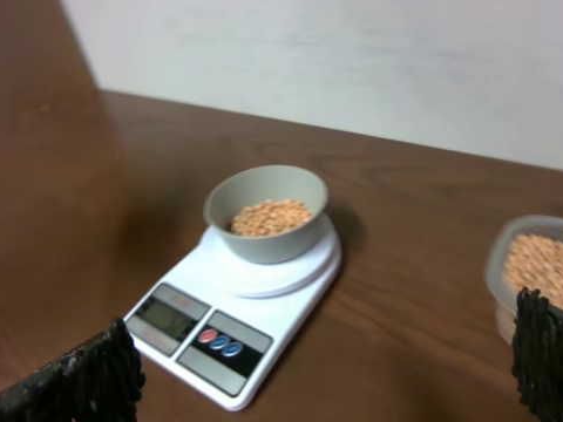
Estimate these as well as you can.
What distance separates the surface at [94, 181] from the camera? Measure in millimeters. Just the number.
636

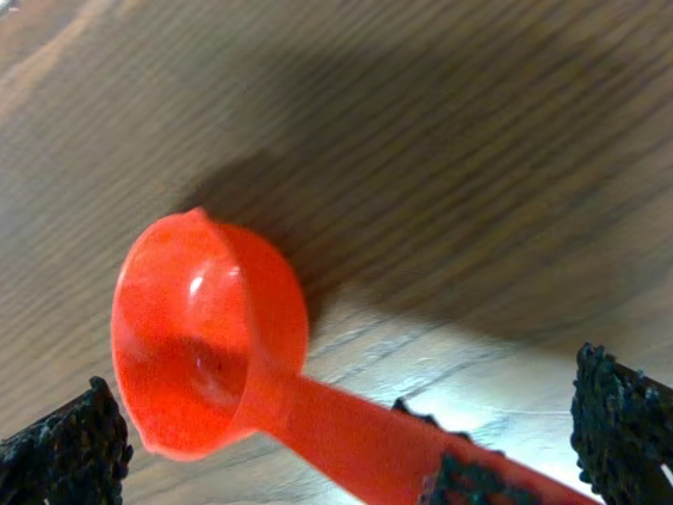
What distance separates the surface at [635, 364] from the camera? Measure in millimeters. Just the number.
122

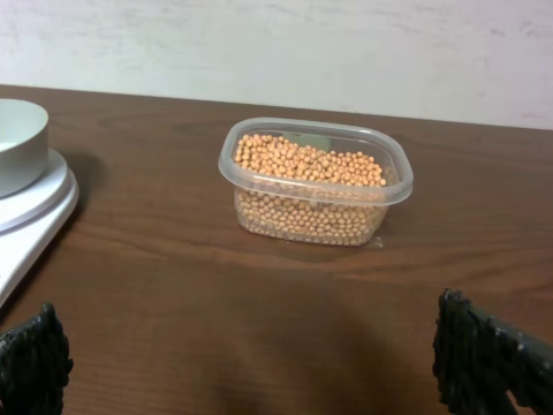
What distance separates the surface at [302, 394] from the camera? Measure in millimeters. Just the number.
233

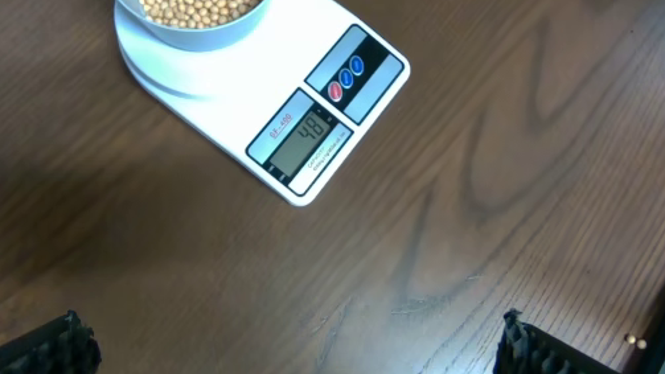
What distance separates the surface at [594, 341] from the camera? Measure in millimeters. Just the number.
340

